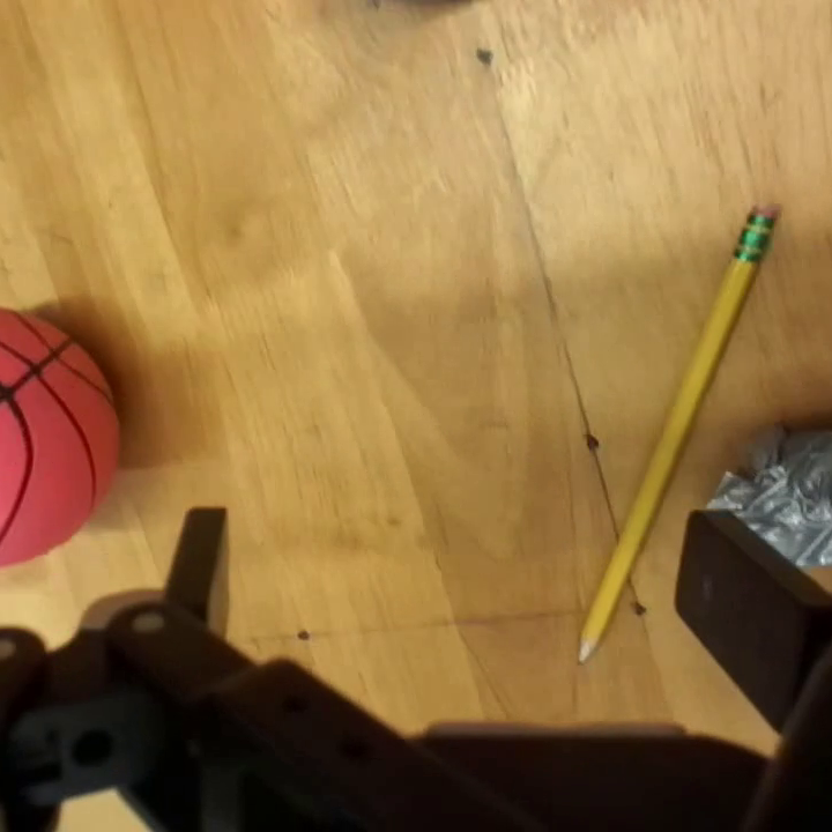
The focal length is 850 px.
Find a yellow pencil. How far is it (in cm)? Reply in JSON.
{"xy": [752, 244], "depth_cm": 26.7}
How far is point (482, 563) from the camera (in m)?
0.349
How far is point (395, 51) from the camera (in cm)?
30.8
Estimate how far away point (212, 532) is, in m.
0.146
